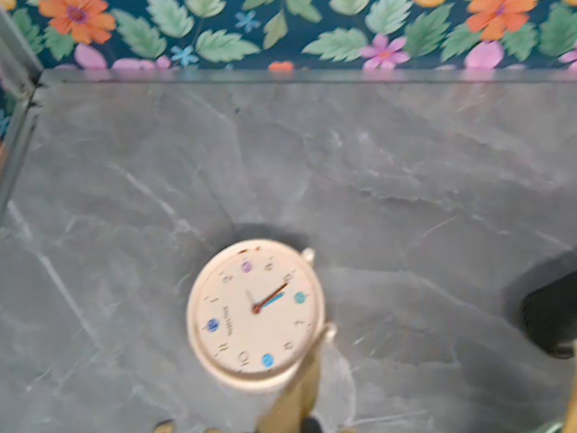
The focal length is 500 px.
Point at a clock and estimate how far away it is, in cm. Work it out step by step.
Pixel: (256, 298)
Opposite edges: (189, 301), (323, 328)
Size in pixels = √((323 - 189)² + (328 - 301)²) = 137 px
Real size ≈ 12.5 cm
Distance from the camera = focal length · real size / size in pixels = 500 · 12.5 / 137 = 45.6 cm
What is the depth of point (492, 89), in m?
0.611
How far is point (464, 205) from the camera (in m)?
0.532
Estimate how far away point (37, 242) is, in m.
0.541
